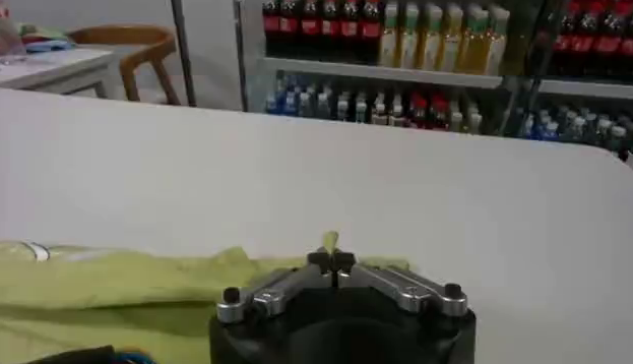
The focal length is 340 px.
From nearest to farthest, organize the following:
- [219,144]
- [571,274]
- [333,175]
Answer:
1. [571,274]
2. [333,175]
3. [219,144]

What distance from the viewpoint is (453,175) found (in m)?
0.440

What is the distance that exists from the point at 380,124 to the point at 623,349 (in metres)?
1.142

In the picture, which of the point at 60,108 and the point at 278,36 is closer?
the point at 60,108

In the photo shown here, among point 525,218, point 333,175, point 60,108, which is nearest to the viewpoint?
point 525,218

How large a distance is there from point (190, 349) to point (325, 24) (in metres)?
1.179

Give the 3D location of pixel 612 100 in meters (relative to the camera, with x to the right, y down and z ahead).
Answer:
(1.149, -0.317, 1.276)

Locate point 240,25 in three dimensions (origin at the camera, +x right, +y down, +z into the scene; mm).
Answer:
(-260, -532, 1159)

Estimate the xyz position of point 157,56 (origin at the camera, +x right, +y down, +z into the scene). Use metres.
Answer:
(-0.671, -0.530, 1.437)

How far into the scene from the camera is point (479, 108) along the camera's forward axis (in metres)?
1.342

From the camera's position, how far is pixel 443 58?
1.170 m

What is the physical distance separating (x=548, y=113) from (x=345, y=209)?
1297mm

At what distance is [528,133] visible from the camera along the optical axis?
4.056ft

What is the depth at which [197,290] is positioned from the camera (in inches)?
10.46

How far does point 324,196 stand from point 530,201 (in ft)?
0.800

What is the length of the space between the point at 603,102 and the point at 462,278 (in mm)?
1458

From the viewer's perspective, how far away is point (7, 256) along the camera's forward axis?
299mm

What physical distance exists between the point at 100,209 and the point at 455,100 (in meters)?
1.314

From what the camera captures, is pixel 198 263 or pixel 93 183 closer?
pixel 198 263

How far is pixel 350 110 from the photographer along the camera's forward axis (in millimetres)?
1369

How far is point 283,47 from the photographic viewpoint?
1298 millimetres

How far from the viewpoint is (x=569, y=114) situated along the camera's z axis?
1236 mm

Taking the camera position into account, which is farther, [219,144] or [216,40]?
[216,40]
